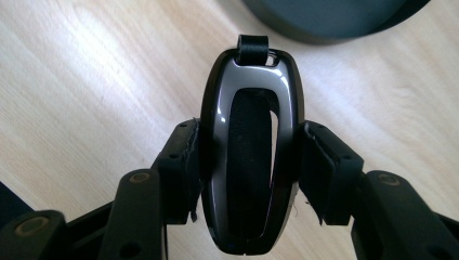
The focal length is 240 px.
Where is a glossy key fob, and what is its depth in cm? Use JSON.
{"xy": [252, 111], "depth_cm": 8.1}
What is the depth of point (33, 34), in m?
0.167
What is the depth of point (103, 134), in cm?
18.3
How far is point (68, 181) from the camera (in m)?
0.187
